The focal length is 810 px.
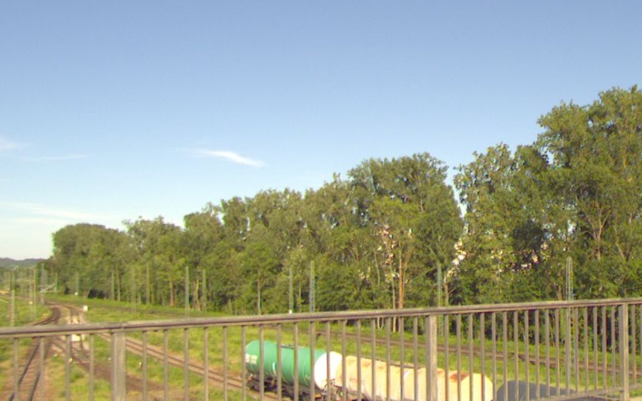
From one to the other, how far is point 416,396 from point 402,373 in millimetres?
2296

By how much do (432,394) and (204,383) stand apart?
3253 cm

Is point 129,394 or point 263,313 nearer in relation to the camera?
point 263,313

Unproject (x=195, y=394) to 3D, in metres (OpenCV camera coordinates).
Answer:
(-10.23, 15.47, 68.16)

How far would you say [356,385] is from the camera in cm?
5417

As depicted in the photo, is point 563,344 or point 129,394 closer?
point 563,344

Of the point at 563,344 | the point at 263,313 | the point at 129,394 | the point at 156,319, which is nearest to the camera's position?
the point at 156,319

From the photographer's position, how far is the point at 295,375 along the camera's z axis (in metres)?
62.6

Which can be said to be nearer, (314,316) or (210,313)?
(210,313)

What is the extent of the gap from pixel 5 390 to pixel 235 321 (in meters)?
76.3

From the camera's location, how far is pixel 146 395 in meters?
68.4

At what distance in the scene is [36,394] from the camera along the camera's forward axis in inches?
2837

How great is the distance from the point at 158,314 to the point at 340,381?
5230 centimetres

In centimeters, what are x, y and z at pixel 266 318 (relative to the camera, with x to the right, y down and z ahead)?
(-35, 77, 552)

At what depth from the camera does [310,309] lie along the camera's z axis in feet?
18.6

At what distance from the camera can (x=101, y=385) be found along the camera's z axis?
73930mm

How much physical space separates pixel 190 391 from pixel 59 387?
13.4 m

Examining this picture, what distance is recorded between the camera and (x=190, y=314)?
5238mm

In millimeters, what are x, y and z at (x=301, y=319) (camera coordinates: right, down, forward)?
(-126, 798, 5681)

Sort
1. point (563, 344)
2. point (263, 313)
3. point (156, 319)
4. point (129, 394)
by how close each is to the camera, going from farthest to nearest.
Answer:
point (129, 394) > point (563, 344) > point (263, 313) > point (156, 319)

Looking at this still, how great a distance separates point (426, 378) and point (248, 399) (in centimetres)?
2153

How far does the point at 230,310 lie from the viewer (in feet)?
17.3

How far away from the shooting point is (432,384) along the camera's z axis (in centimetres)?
4691
